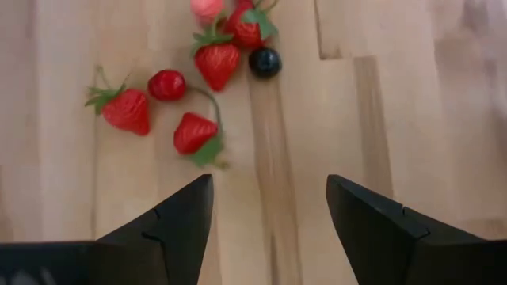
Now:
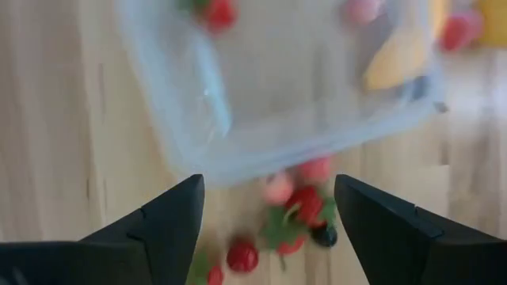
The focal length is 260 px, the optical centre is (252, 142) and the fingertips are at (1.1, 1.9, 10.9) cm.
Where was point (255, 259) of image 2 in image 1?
[182, 85]
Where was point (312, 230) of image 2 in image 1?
[249, 55]
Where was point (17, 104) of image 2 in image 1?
out of view
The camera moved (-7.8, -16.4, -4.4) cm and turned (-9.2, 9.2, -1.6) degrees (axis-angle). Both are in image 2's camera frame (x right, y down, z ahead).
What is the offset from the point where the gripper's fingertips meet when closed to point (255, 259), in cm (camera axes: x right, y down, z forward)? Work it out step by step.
Match in image 1: (182, 85)
Lens distortion: small
Without the rotation = (182, 85) rotated by (9.2, -9.2, 1.6) degrees = (132, 31)
Disparity in y = 31 - 259 = -228 px
Pixels from centre = 31 - 142 = -111 px
Depth = (focal length * move down - pixels from centre * move ahead) / disparity = (260 * (-16.4) - (-111) * (-4.4)) / (-228) = (-4264 - 488.4) / (-228) = -4752.4 / (-228) = 20.8 cm
Right of the camera ~ 0.3 cm
Down from the camera ~ 9.5 cm
Offset = (right, down, depth) - fingertips = (0.3, 9.5, 20.8) - (1.1, 1.9, 10.9) = (-0.8, 7.6, 9.9) cm
Between the fingers? no
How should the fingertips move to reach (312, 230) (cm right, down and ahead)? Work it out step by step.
Match in image 1: (249, 55)
Lens distortion: small
Without the rotation = (249, 55) rotated by (9.2, -9.2, 1.6) degrees = (208, 3)
Disparity in y = 3 - 230 = -227 px
Pixels from centre = 3 - 142 = -139 px
Depth = (focal length * move down - pixels from centre * move ahead) / disparity = (260 * (-16.4) - (-139) * (-4.4)) / (-227) = (-4264 - 611.6) / (-227) = -4875.6 / (-227) = 21.5 cm
Right of the camera = (x - centre x) * depth / focal length = (312 - 252) * 21.5 / 260 = 5.0 cm
Down from the camera = (y - centre y) * depth / focal length = (230 - 142) * 21.5 / 260 = 7.3 cm
Offset = (right, down, depth) - fingertips = (5.0, 7.3, 21.5) - (1.1, 1.9, 10.9) = (3.9, 5.4, 10.6) cm
Between the fingers? no
